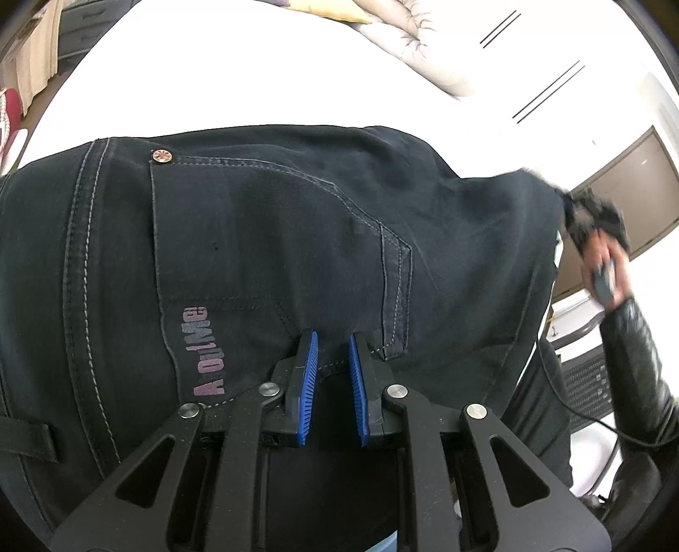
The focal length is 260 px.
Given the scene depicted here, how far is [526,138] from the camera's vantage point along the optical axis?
1794mm

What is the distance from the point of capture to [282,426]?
0.065 metres

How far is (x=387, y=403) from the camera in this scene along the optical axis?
0.073 meters

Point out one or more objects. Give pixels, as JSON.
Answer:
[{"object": "brown door", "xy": [627, 187]}, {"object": "pale quilted duvet", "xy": [416, 38]}, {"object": "white bed", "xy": [238, 76]}]

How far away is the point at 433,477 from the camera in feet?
0.144

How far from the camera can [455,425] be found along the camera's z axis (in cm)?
6.5

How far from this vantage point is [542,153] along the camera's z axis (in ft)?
5.743

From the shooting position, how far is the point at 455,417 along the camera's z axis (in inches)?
2.68
